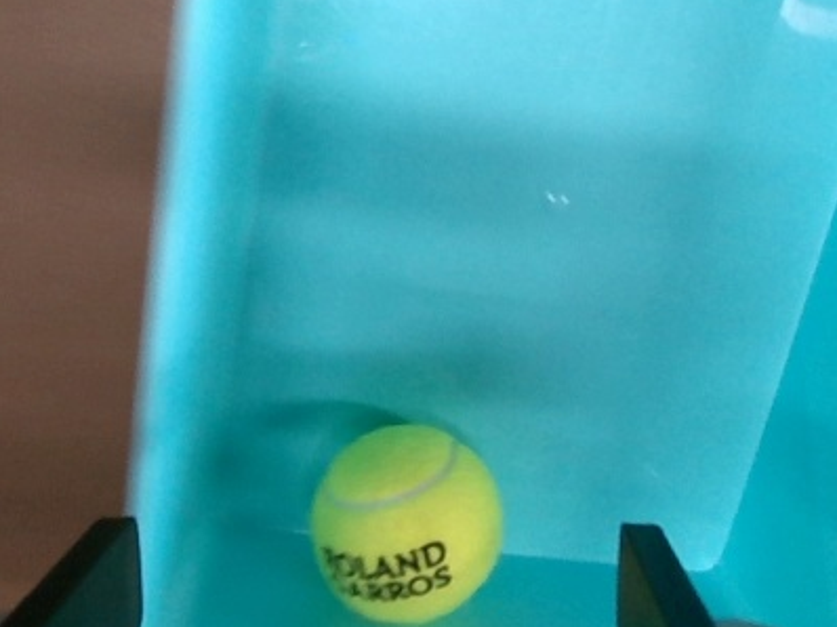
Looking down the gripper's axis, the fingertips are behind the tennis ball at (404, 522) by 0.099 m.
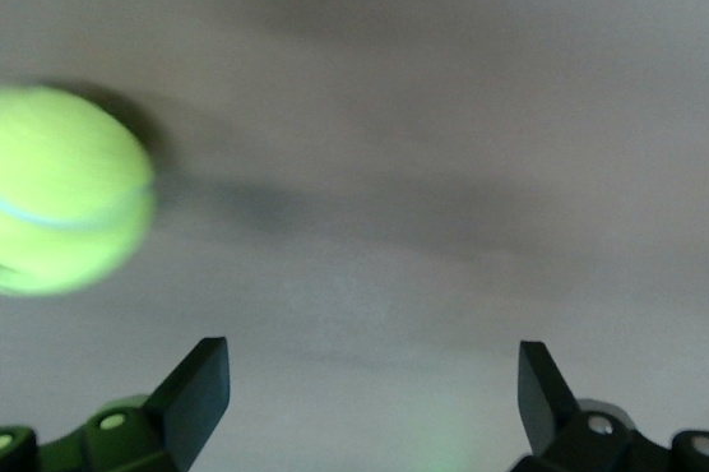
Looking down the gripper's axis, the fingertips are behind the tennis ball at (78, 203) by 0.007 m.
